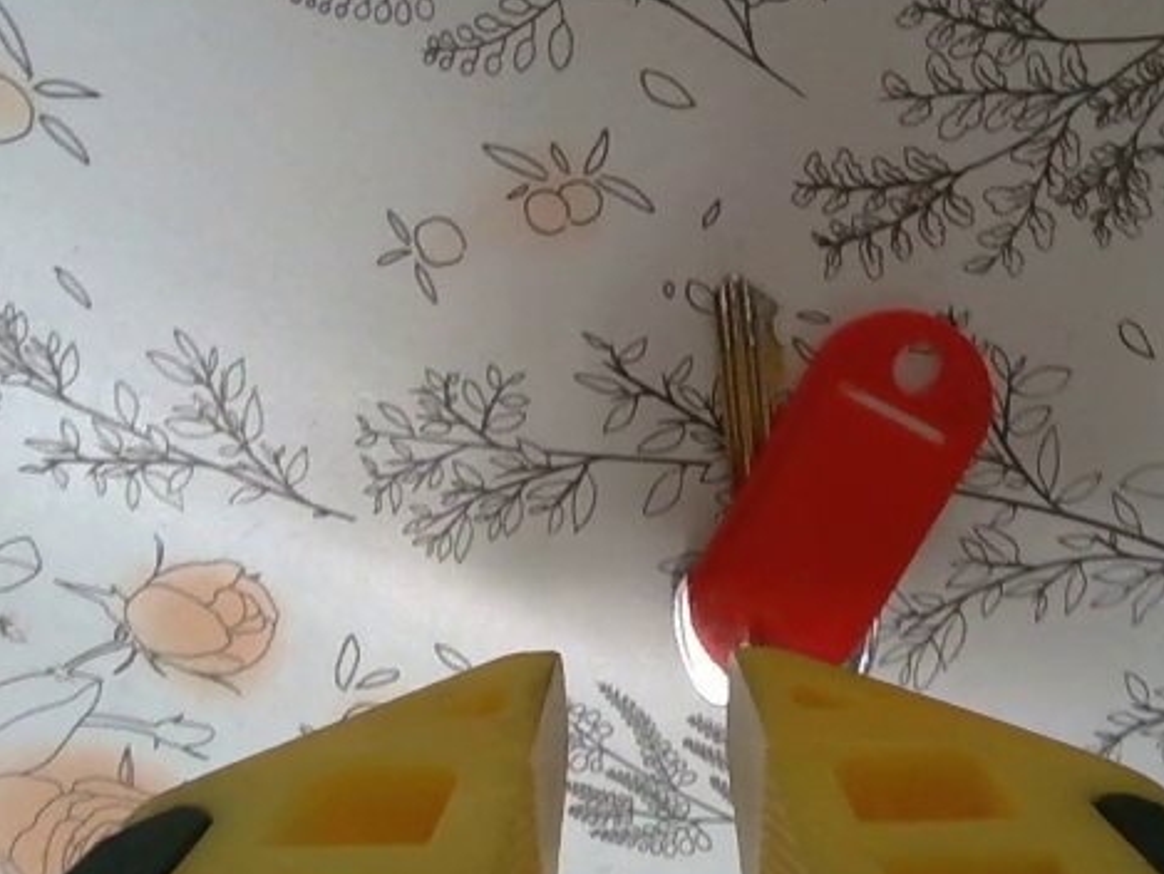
Q1. The red-headed key: which way does the peach rose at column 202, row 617 have to move to get there, right or left?
A1. right

Q2. To get to the red-headed key, what vertical direction in the photo does the peach rose need to move in?
A2. up

Q3. Is the peach rose narrow enough to fit between fingers with a 0.0082 metres opening? (Y/N)
A3. N

